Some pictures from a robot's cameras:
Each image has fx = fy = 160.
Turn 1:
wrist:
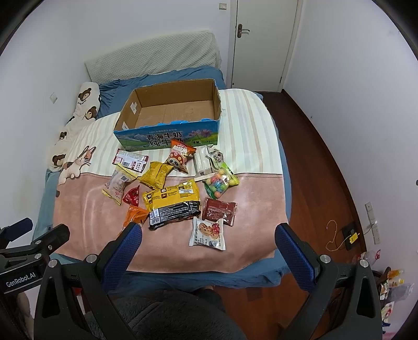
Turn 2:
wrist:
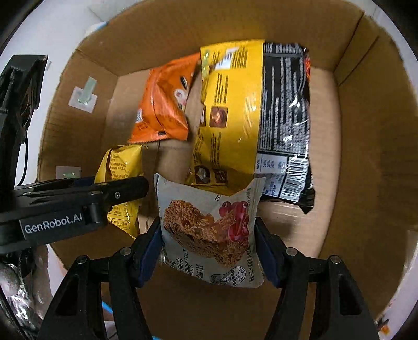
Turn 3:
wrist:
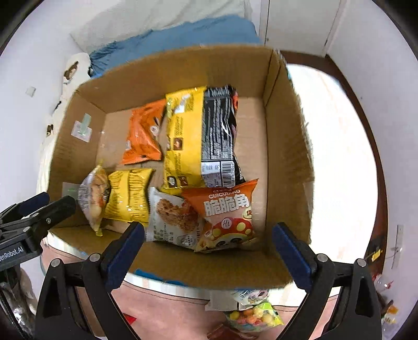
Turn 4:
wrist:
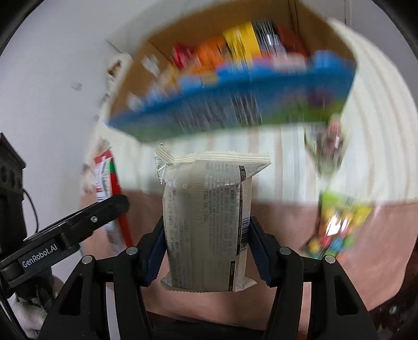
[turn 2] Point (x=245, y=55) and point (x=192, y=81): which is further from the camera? point (x=192, y=81)
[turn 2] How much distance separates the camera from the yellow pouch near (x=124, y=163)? 0.5 ft
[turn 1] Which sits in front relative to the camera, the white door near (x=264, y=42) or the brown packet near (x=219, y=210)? the brown packet
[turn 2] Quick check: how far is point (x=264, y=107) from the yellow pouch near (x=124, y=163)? 0.5 ft
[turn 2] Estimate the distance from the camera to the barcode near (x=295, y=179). 0.4 ft
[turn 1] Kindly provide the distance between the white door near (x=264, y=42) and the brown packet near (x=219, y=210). 6.4 ft
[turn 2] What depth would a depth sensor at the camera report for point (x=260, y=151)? 0.5 ft
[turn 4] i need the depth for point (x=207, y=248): 0.3 ft
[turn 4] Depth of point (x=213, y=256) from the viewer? 0.3 ft
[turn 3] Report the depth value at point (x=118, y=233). 1.0 ft
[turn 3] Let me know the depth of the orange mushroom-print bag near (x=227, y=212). 0.7 ft
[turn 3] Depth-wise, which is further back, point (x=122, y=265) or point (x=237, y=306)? point (x=237, y=306)
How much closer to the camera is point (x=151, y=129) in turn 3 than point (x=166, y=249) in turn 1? 0.4 ft
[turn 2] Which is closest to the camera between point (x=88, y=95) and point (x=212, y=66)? point (x=212, y=66)
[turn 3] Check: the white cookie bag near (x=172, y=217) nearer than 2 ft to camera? yes
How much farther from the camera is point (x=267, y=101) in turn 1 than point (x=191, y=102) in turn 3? 5.3 ft
